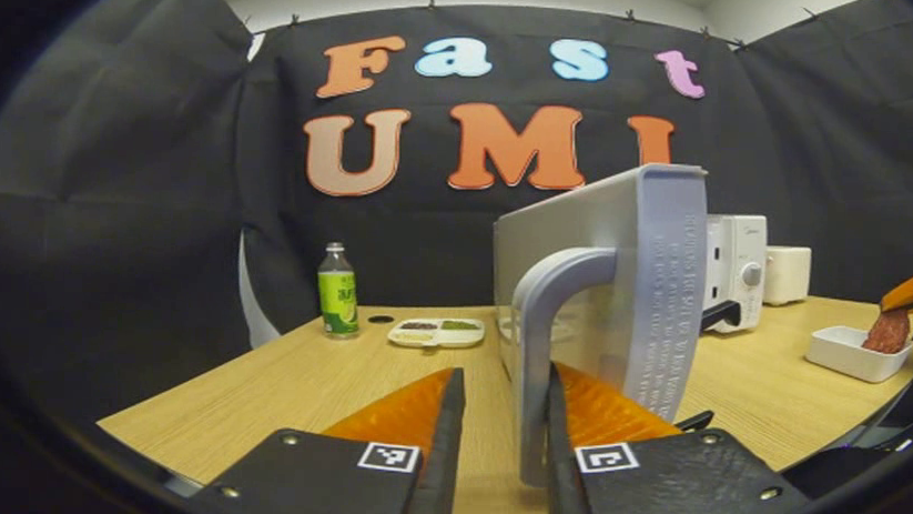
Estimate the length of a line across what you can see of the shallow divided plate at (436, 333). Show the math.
True span ≈ 17.3 cm
Opposite edges: (388, 333), (485, 333)
Span in pixels = 485 − 388 = 97 px
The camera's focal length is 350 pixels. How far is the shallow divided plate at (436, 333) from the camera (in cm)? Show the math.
Distance from the camera = focal length × true span ÷ span in pixels = 350 × 17.3 ÷ 97 = 62.4 cm
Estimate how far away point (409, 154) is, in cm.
92.4
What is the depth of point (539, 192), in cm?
93.4
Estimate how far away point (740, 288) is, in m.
0.456
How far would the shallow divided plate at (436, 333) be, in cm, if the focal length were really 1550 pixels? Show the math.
Distance from the camera = focal length × true span ÷ span in pixels = 1550 × 17.3 ÷ 97 = 276.4 cm
